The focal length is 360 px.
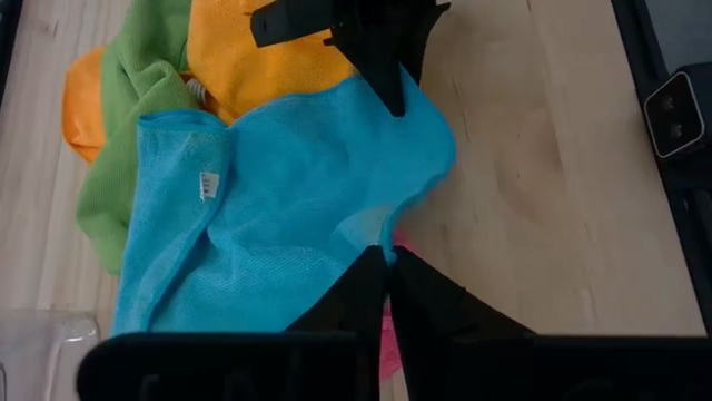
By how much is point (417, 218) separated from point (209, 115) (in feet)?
0.660

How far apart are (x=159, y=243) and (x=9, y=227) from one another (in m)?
0.290

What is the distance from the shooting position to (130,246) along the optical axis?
29.3cm

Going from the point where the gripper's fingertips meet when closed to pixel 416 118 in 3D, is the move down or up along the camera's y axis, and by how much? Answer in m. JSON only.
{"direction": "up", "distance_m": 0.087}

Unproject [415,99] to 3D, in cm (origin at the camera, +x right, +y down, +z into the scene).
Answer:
(4.4, -8.2, 28.2)

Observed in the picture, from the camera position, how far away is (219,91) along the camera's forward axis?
0.322 m

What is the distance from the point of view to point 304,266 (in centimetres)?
26.1

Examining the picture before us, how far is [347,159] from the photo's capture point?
11.93 inches

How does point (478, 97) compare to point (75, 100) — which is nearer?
point (478, 97)

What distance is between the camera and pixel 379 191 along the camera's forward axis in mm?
290

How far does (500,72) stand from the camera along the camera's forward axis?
0.300 m

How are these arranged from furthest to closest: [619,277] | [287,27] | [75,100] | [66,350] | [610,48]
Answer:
[75,100] → [66,350] → [610,48] → [619,277] → [287,27]

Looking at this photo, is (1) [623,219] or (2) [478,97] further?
(2) [478,97]

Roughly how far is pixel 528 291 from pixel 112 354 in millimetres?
269

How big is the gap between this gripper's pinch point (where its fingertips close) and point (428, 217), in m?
0.185

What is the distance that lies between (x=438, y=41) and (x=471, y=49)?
0.099ft

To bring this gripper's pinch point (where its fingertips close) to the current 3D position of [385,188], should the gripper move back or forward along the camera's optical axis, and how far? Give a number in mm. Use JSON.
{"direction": "forward", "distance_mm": 179}

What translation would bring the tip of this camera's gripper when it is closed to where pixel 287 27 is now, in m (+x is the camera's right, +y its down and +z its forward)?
(-0.051, -0.121, 0.098)

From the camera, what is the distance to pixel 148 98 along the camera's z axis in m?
0.312

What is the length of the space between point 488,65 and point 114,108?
0.352 metres

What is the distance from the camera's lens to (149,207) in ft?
0.958

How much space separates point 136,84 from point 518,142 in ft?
1.092

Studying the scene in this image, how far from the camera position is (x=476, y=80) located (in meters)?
0.304

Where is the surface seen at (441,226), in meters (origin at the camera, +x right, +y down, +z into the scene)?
(0.065, 0.018, 0.284)

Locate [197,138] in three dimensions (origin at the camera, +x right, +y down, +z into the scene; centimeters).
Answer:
(-13.1, -5.3, 29.2)

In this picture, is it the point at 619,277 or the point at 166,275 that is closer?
the point at 619,277

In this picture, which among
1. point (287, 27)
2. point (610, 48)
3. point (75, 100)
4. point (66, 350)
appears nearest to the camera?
point (287, 27)
